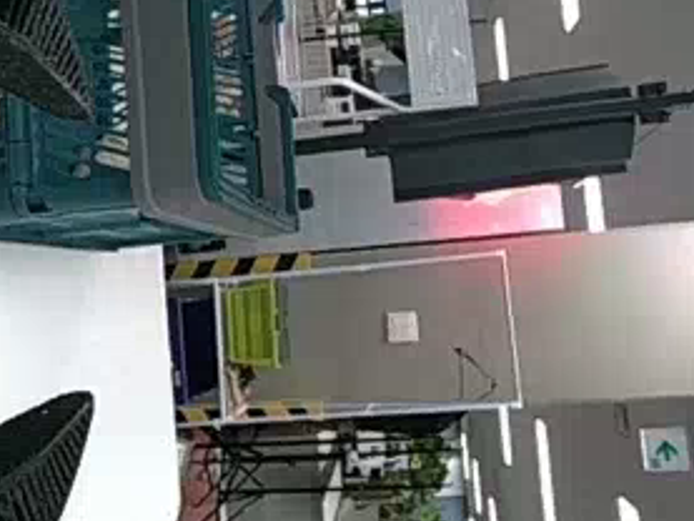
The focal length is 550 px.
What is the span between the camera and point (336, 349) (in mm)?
2360

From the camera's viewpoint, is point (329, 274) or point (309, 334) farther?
point (309, 334)

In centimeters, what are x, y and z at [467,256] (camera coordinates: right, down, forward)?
(47.1, -1.6, 219.4)

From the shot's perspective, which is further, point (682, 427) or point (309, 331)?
point (682, 427)

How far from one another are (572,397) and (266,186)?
6.563 ft

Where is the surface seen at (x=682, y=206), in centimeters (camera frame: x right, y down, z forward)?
(174.1, -28.2, 293.9)

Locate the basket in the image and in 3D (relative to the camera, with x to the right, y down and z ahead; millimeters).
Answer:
(171, 93), at (-117, -111, 351)

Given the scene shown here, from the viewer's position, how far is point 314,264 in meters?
2.43

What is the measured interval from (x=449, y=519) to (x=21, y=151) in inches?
283.15

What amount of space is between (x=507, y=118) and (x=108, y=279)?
1.26m

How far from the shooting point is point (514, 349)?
2.21m

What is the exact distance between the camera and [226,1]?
65.8 centimetres

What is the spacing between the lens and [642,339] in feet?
7.36

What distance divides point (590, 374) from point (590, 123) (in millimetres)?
1100

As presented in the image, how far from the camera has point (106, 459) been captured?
0.63m

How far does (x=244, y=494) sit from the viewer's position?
9.892ft

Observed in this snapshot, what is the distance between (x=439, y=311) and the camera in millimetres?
2327

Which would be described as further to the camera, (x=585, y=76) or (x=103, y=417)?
(x=585, y=76)
